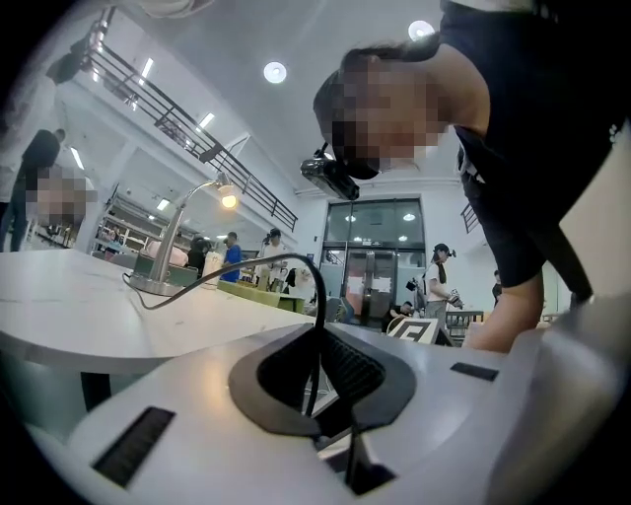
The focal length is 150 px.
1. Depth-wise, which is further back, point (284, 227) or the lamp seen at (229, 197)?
point (284, 227)
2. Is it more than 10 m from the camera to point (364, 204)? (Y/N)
N.
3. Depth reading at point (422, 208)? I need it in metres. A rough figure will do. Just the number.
4.2
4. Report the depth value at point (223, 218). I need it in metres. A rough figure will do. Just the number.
3.8
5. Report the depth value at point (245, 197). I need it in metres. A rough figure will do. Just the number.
3.4
